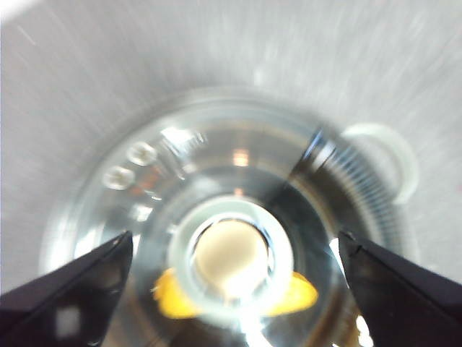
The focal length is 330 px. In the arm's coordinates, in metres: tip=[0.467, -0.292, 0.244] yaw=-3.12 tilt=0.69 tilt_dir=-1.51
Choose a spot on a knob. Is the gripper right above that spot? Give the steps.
Knob: at (231, 251)
Where the gripper would land: (238, 250)
Error right in the image ≈ -0.004 m
Error up in the image ≈ -0.001 m
Image right, in the arm's axes = (cos(yaw), sin(yaw)) = (cos(-3.12), sin(-3.12)) = (-1.000, -0.022)
Image up, in the arm's axes = (-sin(yaw), cos(yaw)) = (0.022, -1.000)
Move = error right × image right + error up × image up = -0.004 × (-1.000, -0.022) + (-0.001) × (0.022, -1.000) = (0.004, 0.001) m
Target = tip + move = (0.467, -0.292) + (0.004, 0.001) = (0.471, -0.291) m
Length of the move = √(0.004² + 0.001²) = 0.004 m
Lined up (within 0.02 m)? 0.004 < 0.02, so yes
